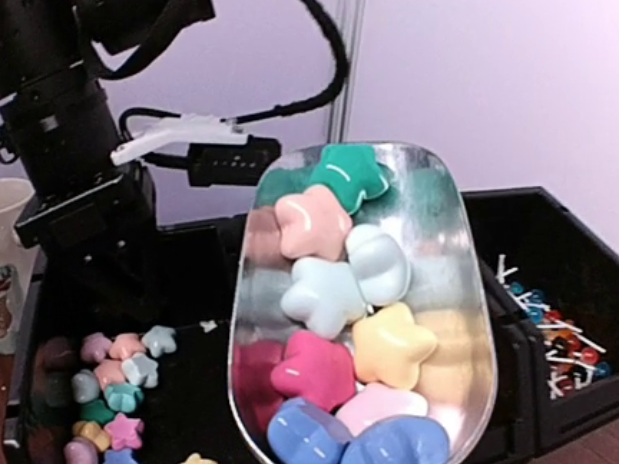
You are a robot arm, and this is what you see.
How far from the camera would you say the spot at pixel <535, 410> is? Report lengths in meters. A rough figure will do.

0.21 meters

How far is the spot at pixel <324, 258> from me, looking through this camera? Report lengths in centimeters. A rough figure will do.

13 centimeters

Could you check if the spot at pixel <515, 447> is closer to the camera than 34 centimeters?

yes

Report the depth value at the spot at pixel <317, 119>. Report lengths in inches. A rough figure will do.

33 inches

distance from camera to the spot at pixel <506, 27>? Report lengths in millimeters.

569 millimeters

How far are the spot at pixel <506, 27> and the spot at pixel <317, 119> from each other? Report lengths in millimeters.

363 millimeters

